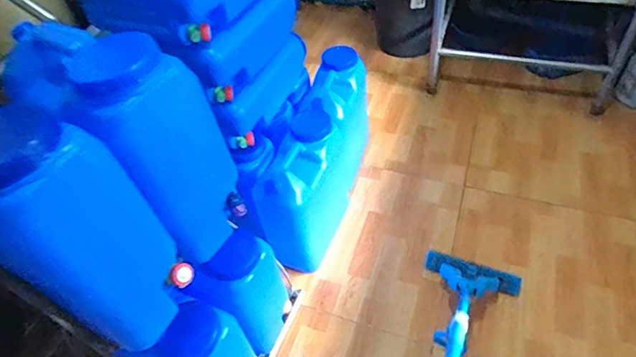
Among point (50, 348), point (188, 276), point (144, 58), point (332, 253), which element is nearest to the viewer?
point (144, 58)

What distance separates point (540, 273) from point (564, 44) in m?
1.513

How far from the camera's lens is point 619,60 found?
1.700 meters

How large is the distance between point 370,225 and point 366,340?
1.420ft

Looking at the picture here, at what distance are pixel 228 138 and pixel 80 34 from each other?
555 mm

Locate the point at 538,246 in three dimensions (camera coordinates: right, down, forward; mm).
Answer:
(757, 232, 1522)

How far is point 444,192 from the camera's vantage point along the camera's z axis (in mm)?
1750

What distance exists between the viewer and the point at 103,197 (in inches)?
27.11

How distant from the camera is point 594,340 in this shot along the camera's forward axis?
1.308 m

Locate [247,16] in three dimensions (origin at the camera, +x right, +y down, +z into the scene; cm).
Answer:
(-18.0, -41.3, 110.2)

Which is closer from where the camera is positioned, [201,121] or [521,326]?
[201,121]

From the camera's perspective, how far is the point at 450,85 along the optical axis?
2.224 m

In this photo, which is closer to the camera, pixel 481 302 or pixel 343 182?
pixel 481 302

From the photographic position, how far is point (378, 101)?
7.310 feet

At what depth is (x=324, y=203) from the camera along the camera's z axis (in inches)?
56.92

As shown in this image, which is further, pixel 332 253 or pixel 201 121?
pixel 332 253

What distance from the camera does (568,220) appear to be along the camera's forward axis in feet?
5.262

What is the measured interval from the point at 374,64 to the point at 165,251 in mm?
1892

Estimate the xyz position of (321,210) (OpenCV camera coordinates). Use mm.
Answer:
(11, 100, 1430)

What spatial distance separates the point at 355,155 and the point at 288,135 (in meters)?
0.467

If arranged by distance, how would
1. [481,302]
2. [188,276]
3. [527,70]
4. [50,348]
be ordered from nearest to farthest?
[188,276] < [50,348] < [481,302] < [527,70]

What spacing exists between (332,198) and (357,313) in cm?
38.3

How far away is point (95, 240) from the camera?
75.0cm
